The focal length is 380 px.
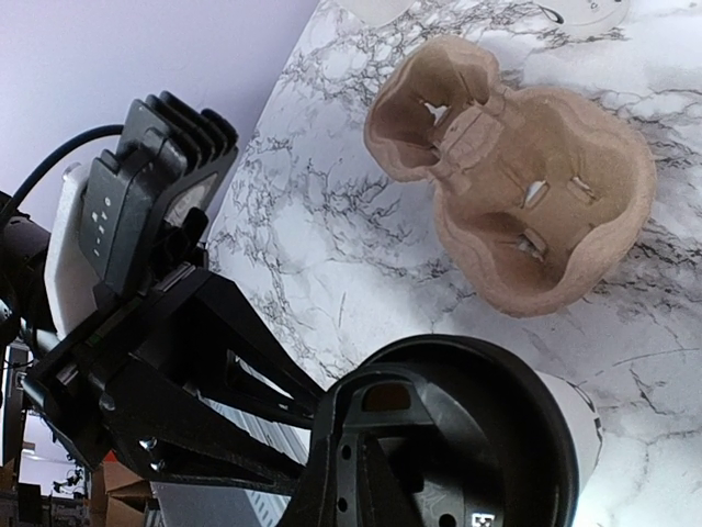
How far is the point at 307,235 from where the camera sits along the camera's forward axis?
0.38m

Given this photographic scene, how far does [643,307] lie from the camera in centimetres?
13.8

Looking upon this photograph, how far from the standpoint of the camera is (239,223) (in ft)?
1.79

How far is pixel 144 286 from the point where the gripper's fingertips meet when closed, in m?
0.07

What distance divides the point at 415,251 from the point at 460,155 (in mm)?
89

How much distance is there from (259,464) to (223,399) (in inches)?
2.57

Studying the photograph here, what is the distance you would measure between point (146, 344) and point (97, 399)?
0.03 metres

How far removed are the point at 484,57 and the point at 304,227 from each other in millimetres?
249

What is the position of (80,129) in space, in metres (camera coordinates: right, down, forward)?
(-0.441, -0.221, 0.508)

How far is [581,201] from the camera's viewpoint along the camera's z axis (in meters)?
0.17

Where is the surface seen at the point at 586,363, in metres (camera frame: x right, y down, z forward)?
(0.120, 0.051, 0.155)

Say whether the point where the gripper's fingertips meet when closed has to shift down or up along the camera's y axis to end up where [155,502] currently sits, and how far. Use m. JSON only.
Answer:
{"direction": "down", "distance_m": 0.449}

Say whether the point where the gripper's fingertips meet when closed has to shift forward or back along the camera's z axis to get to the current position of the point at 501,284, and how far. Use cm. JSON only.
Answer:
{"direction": "forward", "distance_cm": 6.9}

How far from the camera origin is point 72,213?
0.08m

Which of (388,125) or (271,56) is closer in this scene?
(388,125)

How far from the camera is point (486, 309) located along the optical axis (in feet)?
0.69

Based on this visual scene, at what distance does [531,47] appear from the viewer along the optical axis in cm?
21.8

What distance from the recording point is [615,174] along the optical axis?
13.8 cm

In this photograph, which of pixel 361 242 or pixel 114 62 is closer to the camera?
pixel 361 242

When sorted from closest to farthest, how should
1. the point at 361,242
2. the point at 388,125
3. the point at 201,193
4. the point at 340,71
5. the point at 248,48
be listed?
the point at 201,193 → the point at 388,125 → the point at 361,242 → the point at 340,71 → the point at 248,48

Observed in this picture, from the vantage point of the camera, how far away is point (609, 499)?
4.81 inches

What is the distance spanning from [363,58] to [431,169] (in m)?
0.25

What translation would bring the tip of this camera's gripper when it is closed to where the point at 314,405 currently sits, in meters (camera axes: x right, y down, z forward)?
(-0.012, 0.005, 0.049)

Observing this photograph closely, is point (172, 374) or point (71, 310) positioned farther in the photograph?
point (172, 374)

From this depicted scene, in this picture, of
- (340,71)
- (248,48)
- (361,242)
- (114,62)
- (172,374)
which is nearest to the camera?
(172,374)

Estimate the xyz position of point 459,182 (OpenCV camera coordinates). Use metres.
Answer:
(0.064, -0.043, 0.199)

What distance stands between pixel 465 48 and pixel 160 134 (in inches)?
8.36
